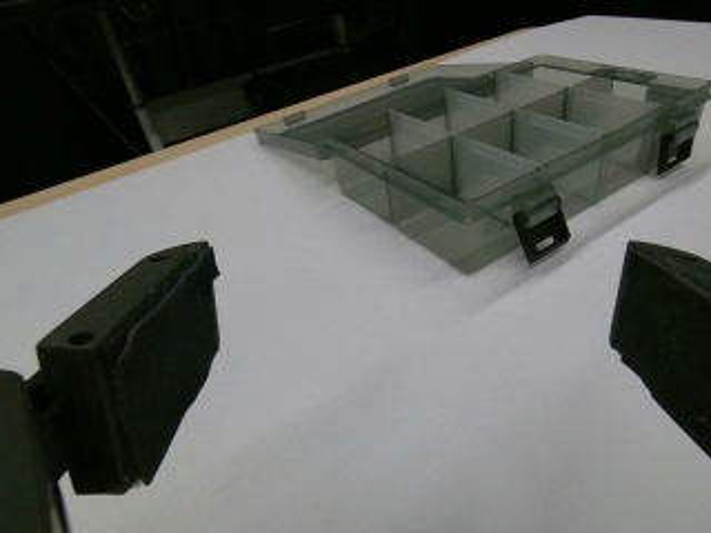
What's the additional depth of pixel (654, 127) compared with pixel (587, 325)?
(A) 1.4 centimeters (B) 2.9 centimeters (C) 12.7 centimeters (D) 6.1 centimeters
D
Depth of pixel (445, 212) from the viewer?
(A) 43.7 centimeters (B) 21.6 centimeters (C) 10.7 centimeters
B
So is pixel (545, 507) further from the camera than 28 centimeters, would you say?
(A) No (B) Yes
A
Estimate how far from the lens pixel (429, 298) is.
(A) 10.8 centimeters (B) 22.3 centimeters
B
Give me the depth of pixel (201, 332).
(A) 15.5 centimeters (B) 5.5 centimeters (C) 9.2 centimeters
C
how far away is pixel (545, 507) from pixel (587, 325)
(A) 2.4 centimeters (B) 4.4 centimeters (C) 8.2 centimeters
C
Compute the depth of pixel (332, 325) in camera coordinates.
(A) 15.6 centimeters (B) 21.9 centimeters (C) 30.9 centimeters
B
